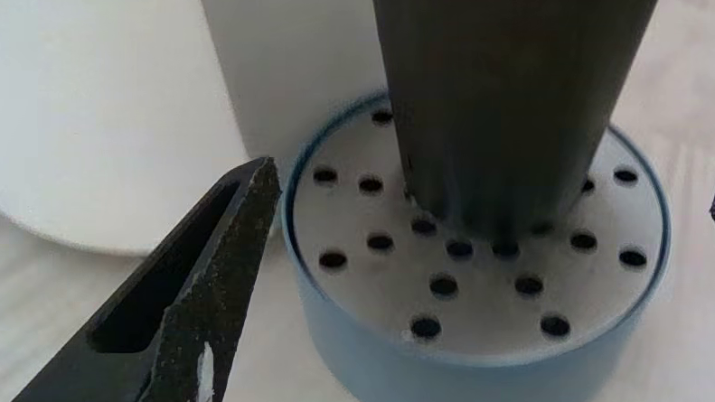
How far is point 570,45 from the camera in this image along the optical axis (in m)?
0.112

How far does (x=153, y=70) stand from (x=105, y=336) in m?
0.098

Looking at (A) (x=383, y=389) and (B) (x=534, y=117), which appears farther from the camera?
(A) (x=383, y=389)

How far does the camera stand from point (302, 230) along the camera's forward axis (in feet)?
0.584

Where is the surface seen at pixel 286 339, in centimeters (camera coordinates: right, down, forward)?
(-2.4, 4.8, 21.0)

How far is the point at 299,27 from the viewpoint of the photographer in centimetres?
18.2

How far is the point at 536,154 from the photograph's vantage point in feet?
0.464

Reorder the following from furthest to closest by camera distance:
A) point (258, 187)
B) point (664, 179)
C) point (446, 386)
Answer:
point (664, 179)
point (446, 386)
point (258, 187)

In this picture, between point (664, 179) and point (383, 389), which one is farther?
point (664, 179)

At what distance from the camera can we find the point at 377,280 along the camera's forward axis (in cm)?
16.3

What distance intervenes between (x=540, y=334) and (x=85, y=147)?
0.141 metres

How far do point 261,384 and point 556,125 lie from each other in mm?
127

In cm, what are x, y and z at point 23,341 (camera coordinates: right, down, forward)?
(-11.3, 4.8, 22.1)

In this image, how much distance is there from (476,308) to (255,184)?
0.069 m

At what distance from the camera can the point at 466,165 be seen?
0.489ft

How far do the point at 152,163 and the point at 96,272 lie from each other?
0.072m

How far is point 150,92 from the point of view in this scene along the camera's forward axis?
172 mm

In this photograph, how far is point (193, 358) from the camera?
0.090 metres

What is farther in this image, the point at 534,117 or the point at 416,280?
the point at 416,280

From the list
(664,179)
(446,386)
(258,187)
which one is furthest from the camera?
(664,179)

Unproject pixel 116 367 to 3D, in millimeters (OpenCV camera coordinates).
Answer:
(-30, 21, 80)

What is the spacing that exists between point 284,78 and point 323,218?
0.045m

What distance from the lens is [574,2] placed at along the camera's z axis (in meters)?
0.103
